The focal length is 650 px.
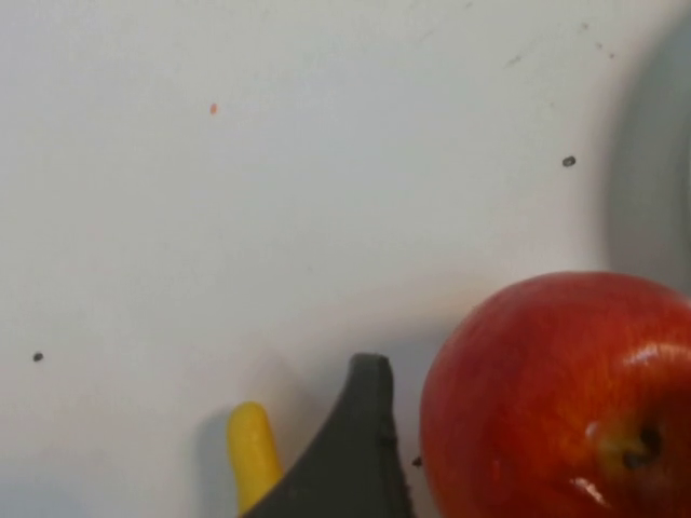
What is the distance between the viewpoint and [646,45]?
0.702 feet

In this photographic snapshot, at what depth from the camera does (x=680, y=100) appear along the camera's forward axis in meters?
0.21

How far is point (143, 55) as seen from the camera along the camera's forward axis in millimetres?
228

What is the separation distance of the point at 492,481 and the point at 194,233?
0.14 m

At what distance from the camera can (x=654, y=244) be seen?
205 mm

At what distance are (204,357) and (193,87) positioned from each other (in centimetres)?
9.2

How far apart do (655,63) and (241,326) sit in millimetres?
159

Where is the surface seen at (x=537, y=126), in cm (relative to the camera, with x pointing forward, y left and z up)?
(21.3, -6.4, 4.6)

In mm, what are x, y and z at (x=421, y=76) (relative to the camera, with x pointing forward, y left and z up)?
(219, -27, 64)

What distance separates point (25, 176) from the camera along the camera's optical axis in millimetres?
222

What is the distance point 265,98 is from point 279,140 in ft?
0.05

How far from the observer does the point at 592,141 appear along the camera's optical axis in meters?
0.21

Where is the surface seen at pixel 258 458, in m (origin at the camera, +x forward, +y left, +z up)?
(0.193, 0.024, -0.056)

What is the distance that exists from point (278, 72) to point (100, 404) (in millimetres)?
124

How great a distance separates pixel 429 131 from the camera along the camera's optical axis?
0.22m

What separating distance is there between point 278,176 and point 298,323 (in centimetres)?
5.0

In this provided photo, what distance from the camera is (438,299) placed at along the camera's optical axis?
210mm

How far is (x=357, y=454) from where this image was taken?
3.02 inches
